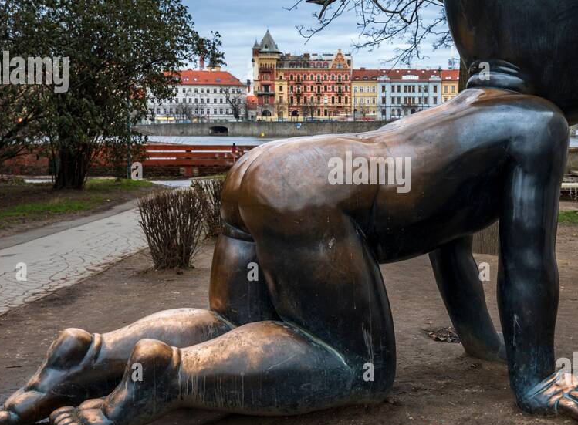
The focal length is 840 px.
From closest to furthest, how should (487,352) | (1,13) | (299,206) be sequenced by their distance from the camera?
(299,206) → (487,352) → (1,13)

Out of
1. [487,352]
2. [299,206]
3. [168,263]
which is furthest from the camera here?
[168,263]

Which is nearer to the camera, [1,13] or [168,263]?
[168,263]

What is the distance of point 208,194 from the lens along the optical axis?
1162cm

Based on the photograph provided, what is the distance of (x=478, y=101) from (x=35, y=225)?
13.2 m

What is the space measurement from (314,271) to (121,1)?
1993cm

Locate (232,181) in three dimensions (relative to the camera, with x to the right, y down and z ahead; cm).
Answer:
(-23, -13, 347)

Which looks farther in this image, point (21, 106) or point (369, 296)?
point (21, 106)

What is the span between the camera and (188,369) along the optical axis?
10.4ft

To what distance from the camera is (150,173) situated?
33.2 meters

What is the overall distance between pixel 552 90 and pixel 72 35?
18831 mm

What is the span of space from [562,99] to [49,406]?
247 centimetres

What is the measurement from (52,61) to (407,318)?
1603cm

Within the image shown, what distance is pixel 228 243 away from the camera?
3.60 m

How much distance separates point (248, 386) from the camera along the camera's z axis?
3.21 metres

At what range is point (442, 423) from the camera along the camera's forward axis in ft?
11.0

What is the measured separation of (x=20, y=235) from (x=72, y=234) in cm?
79

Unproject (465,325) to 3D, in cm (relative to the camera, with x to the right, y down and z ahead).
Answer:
(90, 58, 424)

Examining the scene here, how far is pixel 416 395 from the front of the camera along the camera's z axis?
147 inches

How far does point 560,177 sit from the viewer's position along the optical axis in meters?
3.35

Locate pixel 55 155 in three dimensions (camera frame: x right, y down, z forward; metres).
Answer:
(-6.28, -1.55, 23.53)

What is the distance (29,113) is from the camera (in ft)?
68.3

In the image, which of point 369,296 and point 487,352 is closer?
point 369,296
